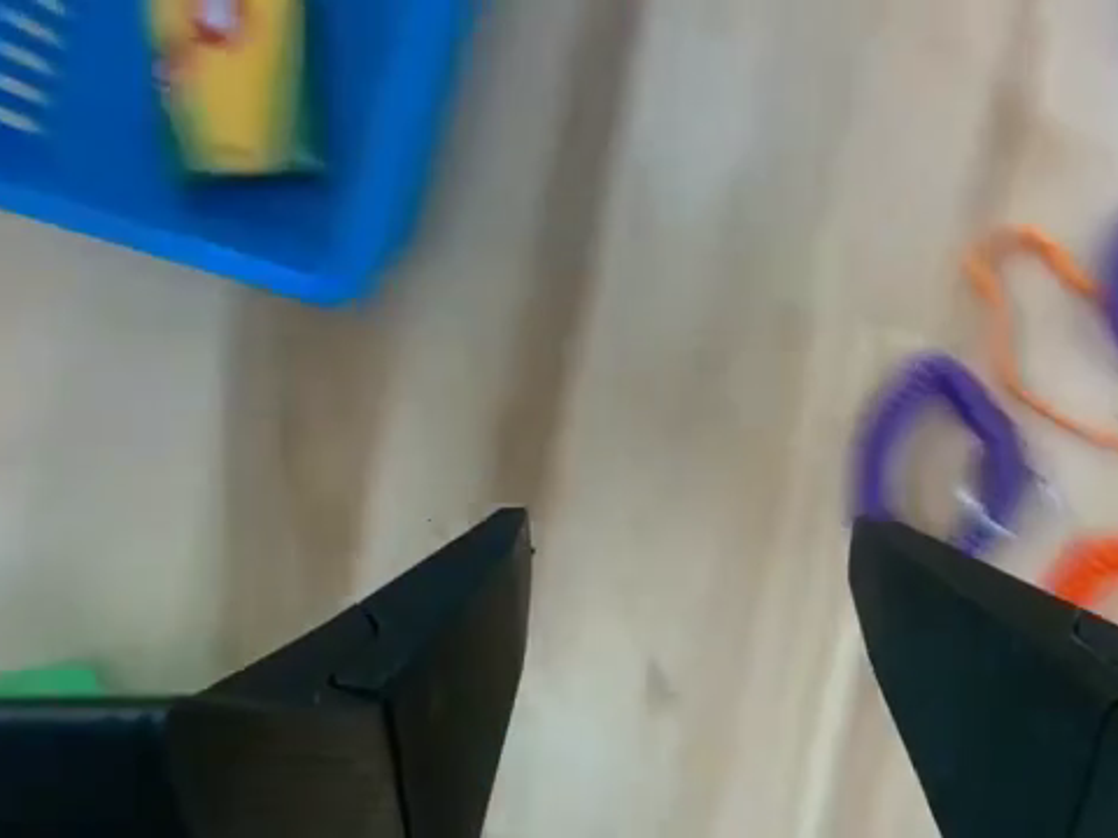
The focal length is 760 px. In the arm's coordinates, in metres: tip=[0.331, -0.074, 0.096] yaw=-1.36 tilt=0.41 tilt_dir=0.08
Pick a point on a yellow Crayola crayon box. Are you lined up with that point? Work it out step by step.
Yellow Crayola crayon box: at (227, 43)
Going straight down, the gripper lands at: (644, 518)
Error right in the image ≈ -0.095 m
Error up in the image ≈ 0.108 m
Image right, in the arm's axes = (cos(yaw), sin(yaw)) = (cos(-1.36), sin(-1.36)) = (0.209, -0.978)
Image up, in the arm's axes = (-sin(yaw), cos(yaw)) = (0.978, 0.209)
Move = error right * image right + error up * image up = -0.095 * (0.209, -0.978) + 0.108 * (0.978, 0.209) = (0.086, 0.115) m
New position = tip + move = (0.331, -0.074) + (0.086, 0.115) = (0.417, 0.041) m
Distance to move = sqrt(0.086^2 + 0.115^2) = 0.144 m
Lined up (within 0.02 m)? 0.144 >= 0.02, so no
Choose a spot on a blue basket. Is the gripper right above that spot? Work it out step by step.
Blue basket: at (19, 124)
Going straight down, the gripper lands at: (644, 518)
Error right in the image ≈ -0.146 m
Error up in the image ≈ 0.094 m
Image right, in the arm's axes = (cos(yaw), sin(yaw)) = (cos(-1.36), sin(-1.36)) = (0.209, -0.978)
Image up, in the arm's axes = (-sin(yaw), cos(yaw)) = (0.978, 0.209)
Move = error right * image right + error up * image up = -0.146 * (0.209, -0.978) + 0.094 * (0.978, 0.209) = (0.061, 0.162) m
New position = tip + move = (0.331, -0.074) + (0.061, 0.162) = (0.392, 0.088) m
Distance to move = sqrt(0.061^2 + 0.162^2) = 0.173 m
Lined up (within 0.02 m)? 0.173 >= 0.02, so no
